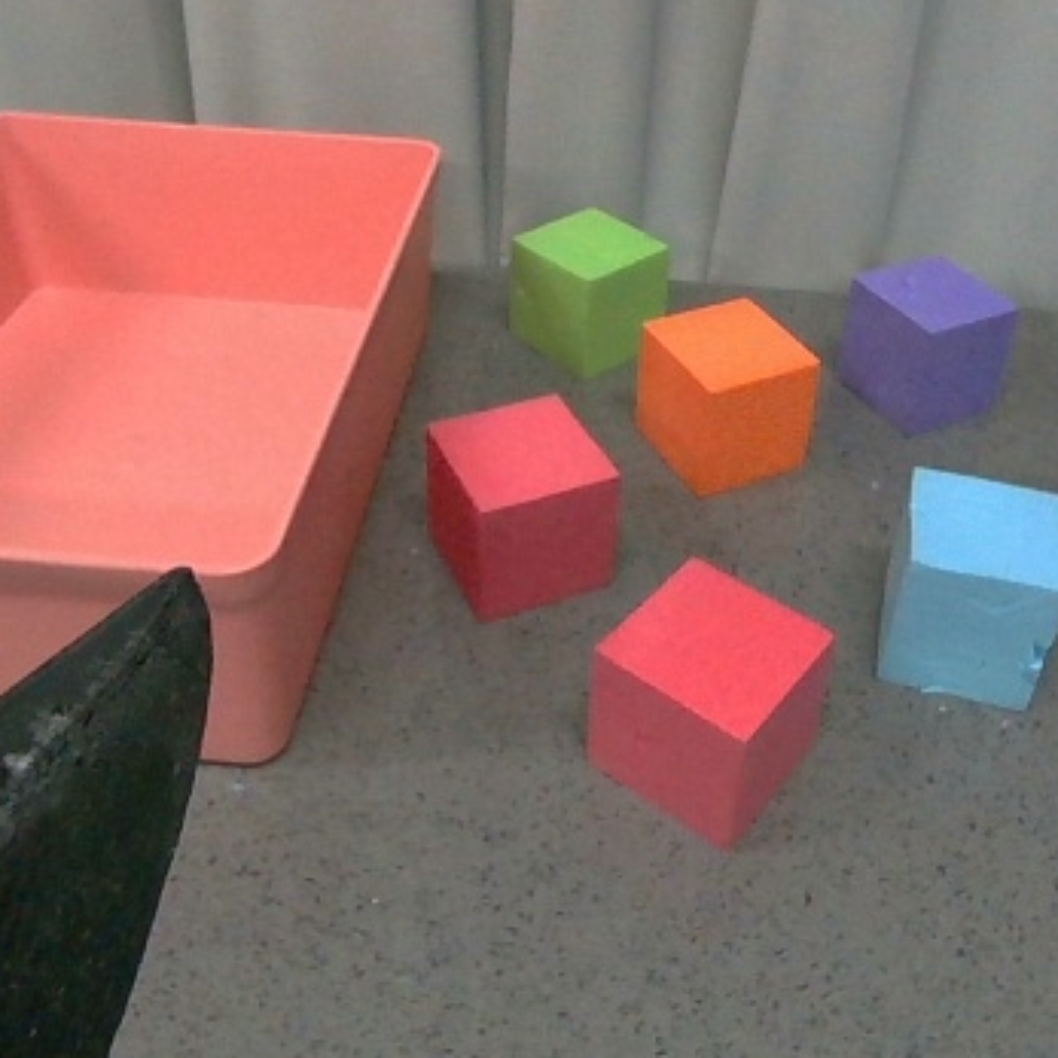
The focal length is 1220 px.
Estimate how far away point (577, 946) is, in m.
0.373
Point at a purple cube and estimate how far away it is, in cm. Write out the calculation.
Location: (925, 333)
Endpoints: (846, 330), (1004, 362)
Apparent size = √((1004 − 846)² + (362 − 330)²) = 161 px
True size ≈ 8.0 cm
Distance = focal length × true size / apparent size = 1220 × 8.0 / 161 = 60.6 cm
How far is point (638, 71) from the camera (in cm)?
66.3
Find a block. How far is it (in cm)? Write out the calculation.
Location: (708, 681)
Endpoints: (641, 793), (768, 599)
Apparent size = √((768 − 641)² + (793 − 599)²) = 232 px
True size ≈ 7.9 cm
Distance = focal length × true size / apparent size = 1220 × 7.9 / 232 = 41.5 cm
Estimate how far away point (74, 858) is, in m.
0.078
